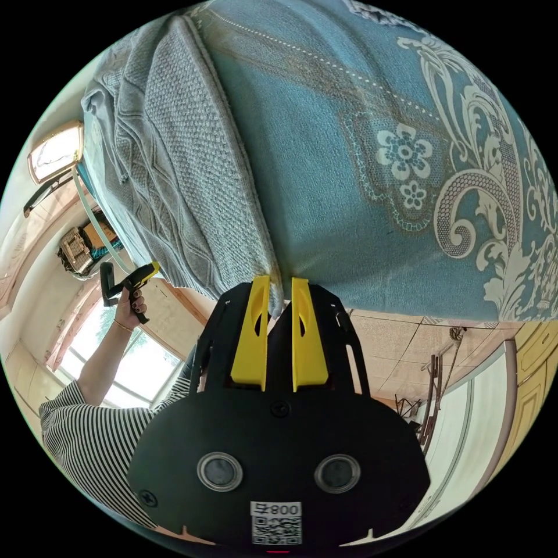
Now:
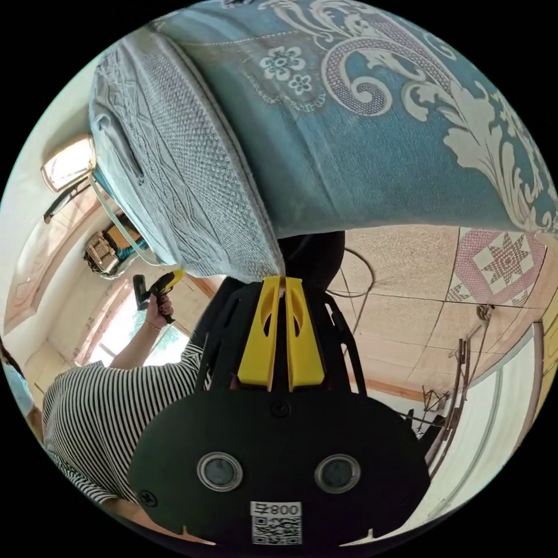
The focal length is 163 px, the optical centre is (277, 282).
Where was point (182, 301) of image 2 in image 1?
[155, 307]
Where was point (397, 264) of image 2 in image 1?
hidden
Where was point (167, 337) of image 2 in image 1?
[136, 341]
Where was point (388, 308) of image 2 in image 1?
[366, 328]
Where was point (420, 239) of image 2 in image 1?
hidden
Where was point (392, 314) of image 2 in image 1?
[370, 332]
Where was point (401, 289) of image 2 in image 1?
[381, 311]
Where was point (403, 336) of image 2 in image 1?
[378, 352]
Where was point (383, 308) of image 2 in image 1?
[361, 327]
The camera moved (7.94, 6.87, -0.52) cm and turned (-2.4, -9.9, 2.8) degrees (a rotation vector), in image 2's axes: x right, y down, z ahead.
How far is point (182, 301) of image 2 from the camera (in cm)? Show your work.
Same point in image 1: (155, 307)
Lens distortion: too large to triangulate
Depth by eye ≈ 273.0 cm
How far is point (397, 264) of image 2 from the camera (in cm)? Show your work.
Same point in image 1: hidden, so can't triangulate
Depth by eye ≈ 65.1 cm
